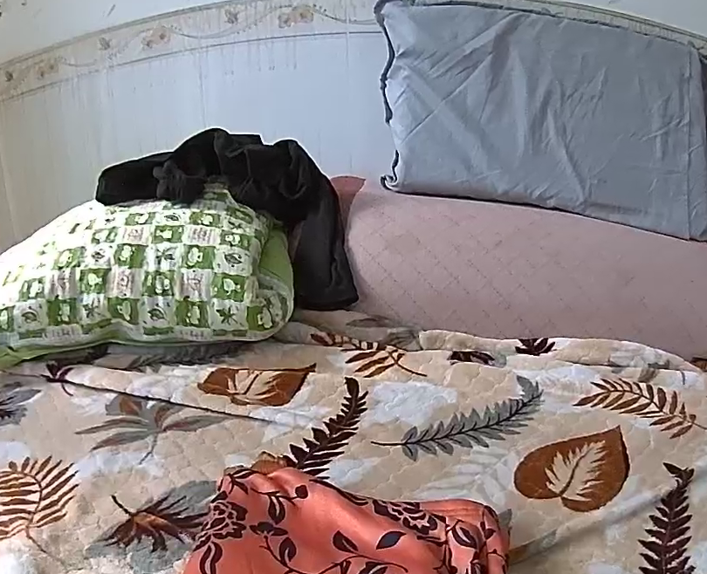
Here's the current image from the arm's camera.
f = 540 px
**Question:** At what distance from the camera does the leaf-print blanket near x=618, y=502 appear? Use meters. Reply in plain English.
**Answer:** The leaf-print blanket near x=618, y=502 is at a depth of 0.481 m.

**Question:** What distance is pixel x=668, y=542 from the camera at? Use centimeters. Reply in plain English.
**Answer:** The camera sees pixel x=668, y=542 at a depth of 42.2 cm.

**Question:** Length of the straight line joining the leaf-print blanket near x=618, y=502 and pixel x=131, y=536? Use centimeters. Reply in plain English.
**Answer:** The segment joining the leaf-print blanket near x=618, y=502 and pixel x=131, y=536 has a length of 49.4 cm.

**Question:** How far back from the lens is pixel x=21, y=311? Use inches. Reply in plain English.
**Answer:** Pixel x=21, y=311 is at a depth of 25.8 in.

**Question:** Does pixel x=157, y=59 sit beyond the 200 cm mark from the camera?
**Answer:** Nope.

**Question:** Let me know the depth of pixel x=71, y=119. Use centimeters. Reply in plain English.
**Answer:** From where the picture was taken, pixel x=71, y=119 is about 111.3 cm away.

